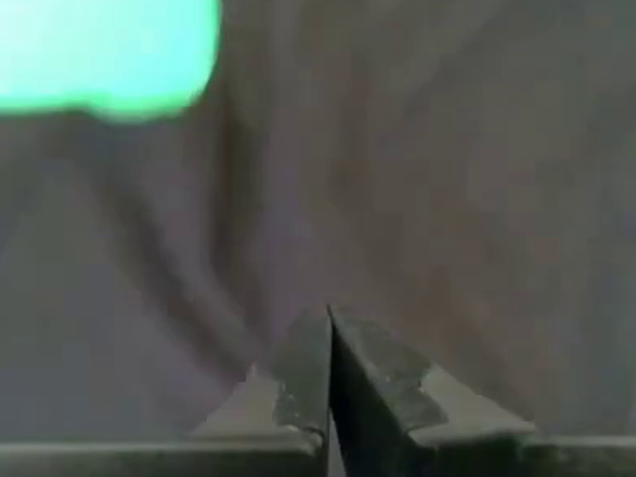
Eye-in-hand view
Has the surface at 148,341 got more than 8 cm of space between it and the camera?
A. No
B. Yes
B. Yes
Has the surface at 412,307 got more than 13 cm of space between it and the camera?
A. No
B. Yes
B. Yes
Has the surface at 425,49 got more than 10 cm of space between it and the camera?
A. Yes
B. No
A. Yes
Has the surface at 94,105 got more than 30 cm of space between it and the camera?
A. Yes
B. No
B. No
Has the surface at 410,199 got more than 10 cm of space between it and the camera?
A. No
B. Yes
B. Yes
